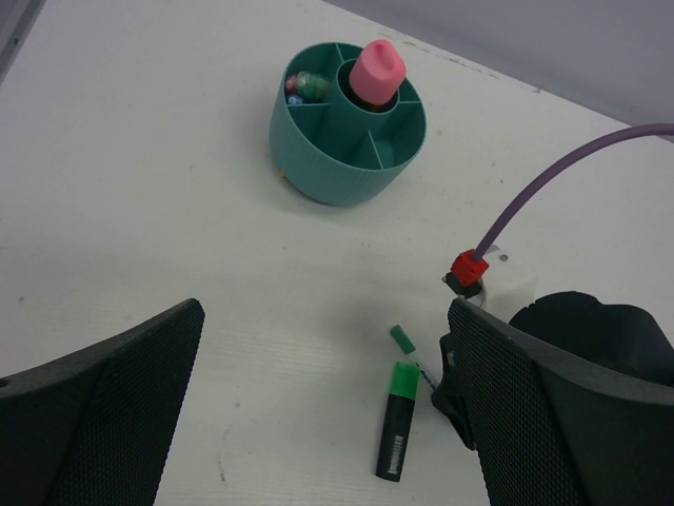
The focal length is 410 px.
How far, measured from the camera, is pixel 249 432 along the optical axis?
34.9 cm

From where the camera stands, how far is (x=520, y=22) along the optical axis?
0.600 metres

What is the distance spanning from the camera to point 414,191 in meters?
0.502

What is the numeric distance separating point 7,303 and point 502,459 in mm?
375

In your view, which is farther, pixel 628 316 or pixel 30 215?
pixel 30 215

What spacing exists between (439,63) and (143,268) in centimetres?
49.5

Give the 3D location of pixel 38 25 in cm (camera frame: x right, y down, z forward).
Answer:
(-30.6, -23.1, 40.8)

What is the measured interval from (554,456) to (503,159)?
0.558 m

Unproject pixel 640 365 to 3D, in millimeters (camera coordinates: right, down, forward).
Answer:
(137, 50, 187)

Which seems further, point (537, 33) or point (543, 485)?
point (537, 33)

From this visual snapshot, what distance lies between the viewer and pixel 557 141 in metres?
0.636

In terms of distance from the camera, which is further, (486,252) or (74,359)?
(486,252)

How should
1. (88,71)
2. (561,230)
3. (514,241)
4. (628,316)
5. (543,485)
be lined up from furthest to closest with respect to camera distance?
(561,230), (514,241), (88,71), (628,316), (543,485)

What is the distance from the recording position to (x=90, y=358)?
9.2cm

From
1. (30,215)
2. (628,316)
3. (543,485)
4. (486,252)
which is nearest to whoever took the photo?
(543,485)

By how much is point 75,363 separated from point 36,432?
0.021m

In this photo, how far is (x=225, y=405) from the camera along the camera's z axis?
0.350 meters

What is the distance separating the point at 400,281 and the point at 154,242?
0.825 ft

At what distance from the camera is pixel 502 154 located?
0.581 meters

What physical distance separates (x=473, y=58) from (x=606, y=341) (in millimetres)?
583

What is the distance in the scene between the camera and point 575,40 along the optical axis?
62.0cm

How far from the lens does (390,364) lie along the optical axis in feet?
1.360

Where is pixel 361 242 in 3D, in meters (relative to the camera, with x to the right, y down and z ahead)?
(0.020, -0.014, 0.451)
